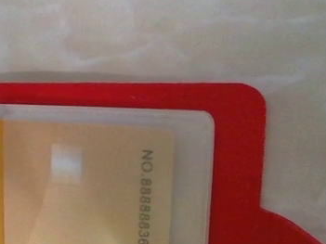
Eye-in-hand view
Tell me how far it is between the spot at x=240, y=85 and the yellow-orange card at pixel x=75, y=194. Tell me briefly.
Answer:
Looks like 0.049 metres.
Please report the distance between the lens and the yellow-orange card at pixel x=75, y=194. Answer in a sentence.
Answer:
Its depth is about 0.092 metres.
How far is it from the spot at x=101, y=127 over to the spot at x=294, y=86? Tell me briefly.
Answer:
Somewhere around 0.046 metres.
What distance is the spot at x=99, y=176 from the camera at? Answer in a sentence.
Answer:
The camera is 0.092 metres from the spot at x=99, y=176.
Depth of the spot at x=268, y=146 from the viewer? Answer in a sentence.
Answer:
That's 0.088 metres.
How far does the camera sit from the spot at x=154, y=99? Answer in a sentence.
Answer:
The depth is 0.093 metres.
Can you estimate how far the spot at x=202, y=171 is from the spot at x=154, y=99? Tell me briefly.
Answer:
approx 0.021 metres
